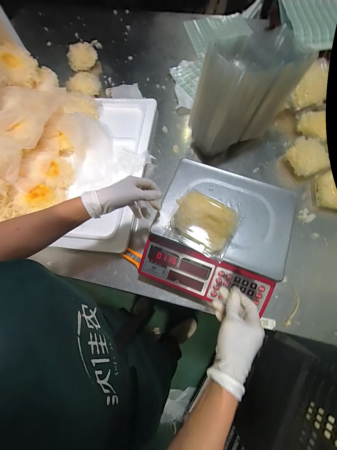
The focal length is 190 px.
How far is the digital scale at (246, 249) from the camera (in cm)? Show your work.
Edge pixels: (150, 227), (285, 268)
Actual size ≈ 33.8 cm
Size in the image = √((285 − 150)² + (268 − 227)²) = 141 px
Depth = focal length × actual size ÷ size in the image = 190 × 33.8 ÷ 141 = 45.5 cm
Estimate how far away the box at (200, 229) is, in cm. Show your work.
Edge pixels: (176, 200), (235, 231)
Actual size ≈ 13.9 cm
Size in the image = √((235 − 176)² + (231 − 200)²) = 67 px
Depth = focal length × actual size ÷ size in the image = 190 × 13.9 ÷ 67 = 39.4 cm
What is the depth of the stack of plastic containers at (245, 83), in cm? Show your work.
Edge pixels: (286, 27), (201, 153)
Actual size ≈ 43.8 cm
Size in the image = √((286 − 201)² + (153 − 27)²) = 152 px
Depth = focal length × actual size ÷ size in the image = 190 × 43.8 ÷ 152 = 54.8 cm
